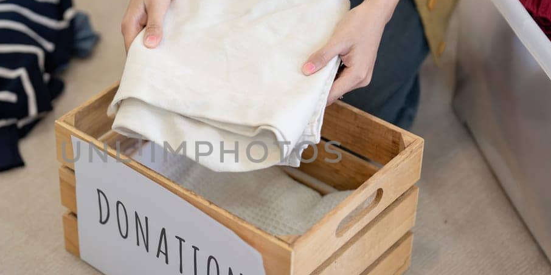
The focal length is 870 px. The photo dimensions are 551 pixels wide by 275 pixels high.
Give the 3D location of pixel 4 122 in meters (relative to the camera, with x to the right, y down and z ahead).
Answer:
(-0.42, -0.02, 1.32)

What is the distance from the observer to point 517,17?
1.12 m

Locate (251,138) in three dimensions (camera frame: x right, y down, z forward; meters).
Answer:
(-0.03, 0.00, 0.91)

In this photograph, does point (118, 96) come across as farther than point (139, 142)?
No

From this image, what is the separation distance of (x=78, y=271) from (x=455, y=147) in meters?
0.61

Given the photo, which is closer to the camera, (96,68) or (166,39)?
(166,39)

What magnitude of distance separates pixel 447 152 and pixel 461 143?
3 cm

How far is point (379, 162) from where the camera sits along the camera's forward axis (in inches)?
43.0

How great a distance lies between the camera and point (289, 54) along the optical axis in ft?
3.12

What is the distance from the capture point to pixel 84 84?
145 centimetres

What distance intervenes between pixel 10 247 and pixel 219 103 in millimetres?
426

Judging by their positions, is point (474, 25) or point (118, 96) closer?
point (118, 96)

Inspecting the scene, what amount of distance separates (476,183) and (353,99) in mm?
237

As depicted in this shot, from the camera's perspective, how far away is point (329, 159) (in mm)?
1157

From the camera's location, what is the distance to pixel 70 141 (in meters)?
1.01

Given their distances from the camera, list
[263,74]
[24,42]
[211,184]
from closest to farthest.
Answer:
1. [263,74]
2. [211,184]
3. [24,42]

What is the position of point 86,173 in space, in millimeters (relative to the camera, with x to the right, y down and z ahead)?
(-221, 43, 1009)

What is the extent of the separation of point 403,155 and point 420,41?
0.32 metres

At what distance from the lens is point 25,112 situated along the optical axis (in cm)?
132

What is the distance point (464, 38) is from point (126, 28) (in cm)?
58

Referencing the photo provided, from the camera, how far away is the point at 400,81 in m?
1.24

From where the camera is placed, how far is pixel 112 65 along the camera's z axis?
1488 mm

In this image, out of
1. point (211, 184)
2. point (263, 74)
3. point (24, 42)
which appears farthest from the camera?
point (24, 42)
